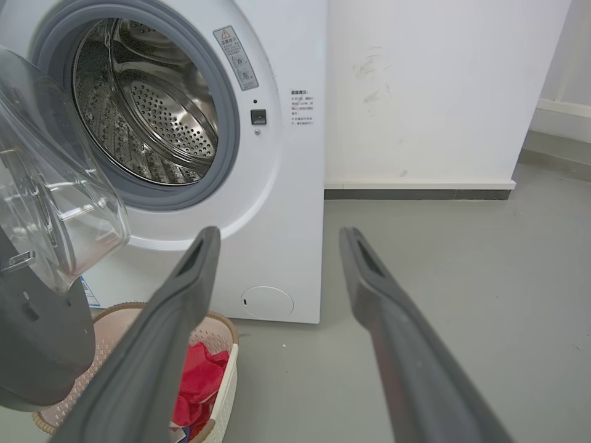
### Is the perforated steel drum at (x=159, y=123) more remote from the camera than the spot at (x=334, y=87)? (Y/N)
N

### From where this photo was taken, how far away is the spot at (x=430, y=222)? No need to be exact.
105 centimeters

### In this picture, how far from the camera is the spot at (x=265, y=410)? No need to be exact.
57 centimeters

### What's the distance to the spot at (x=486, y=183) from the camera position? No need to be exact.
111 centimeters

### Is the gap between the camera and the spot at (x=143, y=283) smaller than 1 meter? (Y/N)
Y

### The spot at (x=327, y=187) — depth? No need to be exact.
116 centimeters

